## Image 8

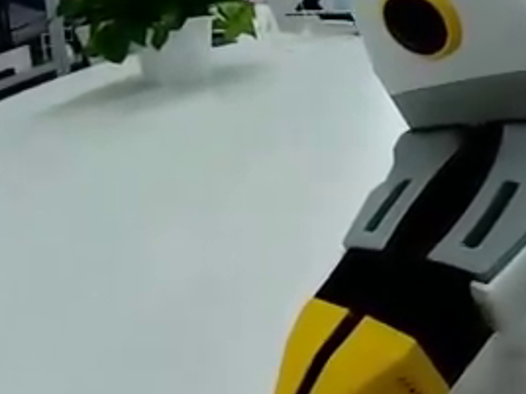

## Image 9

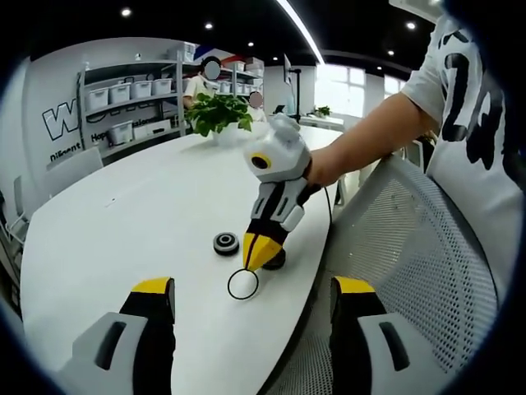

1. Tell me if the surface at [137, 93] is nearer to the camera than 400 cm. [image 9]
Yes
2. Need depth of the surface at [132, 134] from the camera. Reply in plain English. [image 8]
From the look of it, the surface at [132, 134] is 48.9 cm from the camera.
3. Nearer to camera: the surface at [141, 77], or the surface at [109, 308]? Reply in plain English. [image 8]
For the surface at [141, 77] versus the surface at [109, 308], closer to the camera is the surface at [109, 308].
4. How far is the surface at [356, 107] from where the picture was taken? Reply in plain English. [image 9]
From the lens, the surface at [356, 107] is about 402.4 cm away.
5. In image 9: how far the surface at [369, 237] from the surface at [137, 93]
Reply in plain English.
Going straight from the surface at [369, 237] to the surface at [137, 93] covers 251.2 cm.
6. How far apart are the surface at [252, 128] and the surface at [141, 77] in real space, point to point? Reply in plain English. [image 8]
Measured in 3D, the distance from the surface at [252, 128] to the surface at [141, 77] is 50.2 cm.
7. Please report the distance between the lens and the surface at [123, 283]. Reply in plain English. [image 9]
The camera depth at the surface at [123, 283] is 19.6 cm.
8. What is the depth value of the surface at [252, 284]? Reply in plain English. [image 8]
The estimated depth of the surface at [252, 284] from the camera is 22.4 cm.
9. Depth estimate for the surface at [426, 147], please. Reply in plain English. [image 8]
The depth of the surface at [426, 147] is 15.2 cm.
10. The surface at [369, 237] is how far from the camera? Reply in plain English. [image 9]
From the lens, the surface at [369, 237] is about 22.6 cm away.
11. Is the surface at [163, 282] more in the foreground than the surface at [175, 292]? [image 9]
Yes
